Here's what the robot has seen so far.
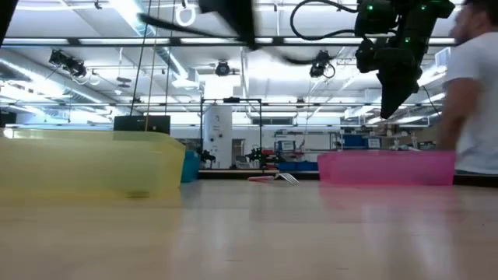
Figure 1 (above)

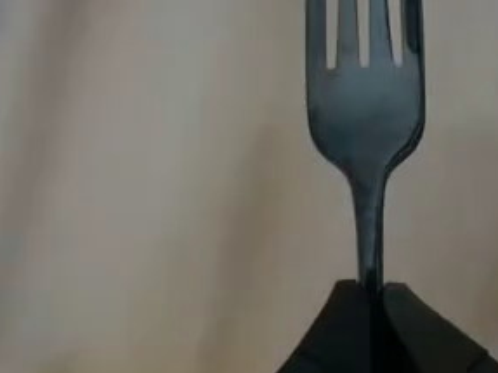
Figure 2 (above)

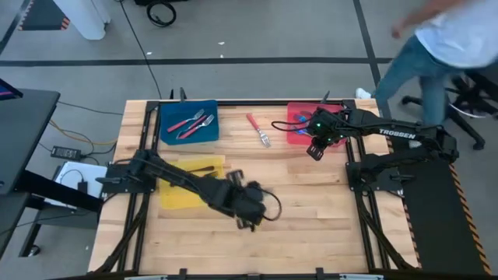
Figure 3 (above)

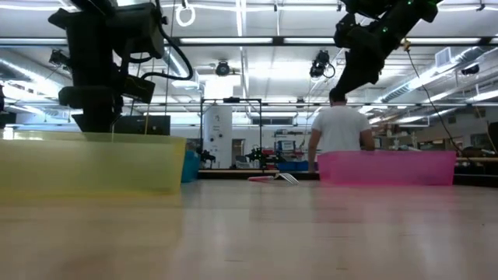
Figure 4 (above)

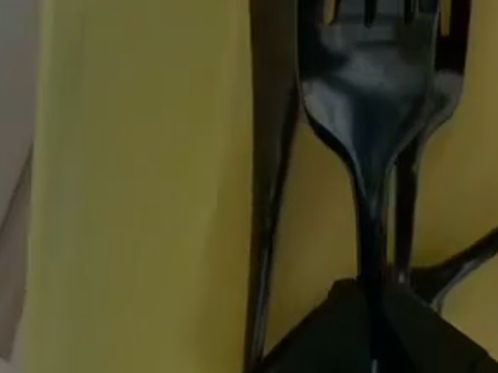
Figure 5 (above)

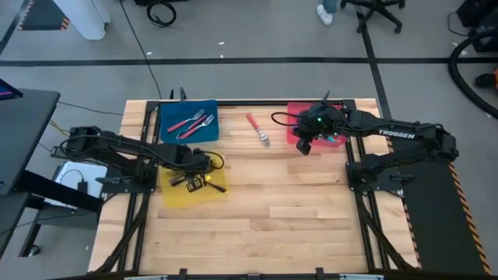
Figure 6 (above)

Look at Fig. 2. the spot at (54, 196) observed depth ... 31.2cm
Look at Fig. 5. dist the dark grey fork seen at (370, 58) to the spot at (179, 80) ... 7.0cm
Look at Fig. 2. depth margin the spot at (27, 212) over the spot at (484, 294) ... 7.9cm
